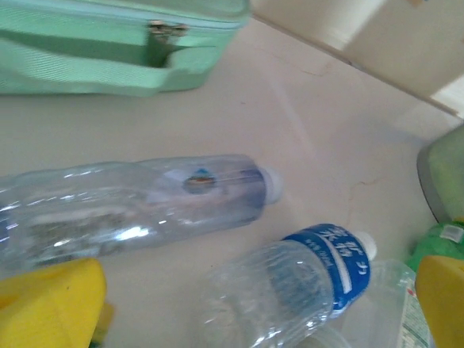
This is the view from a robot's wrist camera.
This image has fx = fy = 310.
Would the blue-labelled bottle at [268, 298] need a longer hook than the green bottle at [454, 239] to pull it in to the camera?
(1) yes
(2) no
2
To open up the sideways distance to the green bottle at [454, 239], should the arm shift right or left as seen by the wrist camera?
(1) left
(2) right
1
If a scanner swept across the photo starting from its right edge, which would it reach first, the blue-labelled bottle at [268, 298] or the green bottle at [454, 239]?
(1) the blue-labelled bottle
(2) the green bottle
2
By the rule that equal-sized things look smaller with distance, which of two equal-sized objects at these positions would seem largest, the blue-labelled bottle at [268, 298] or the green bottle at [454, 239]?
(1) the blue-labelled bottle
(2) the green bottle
1
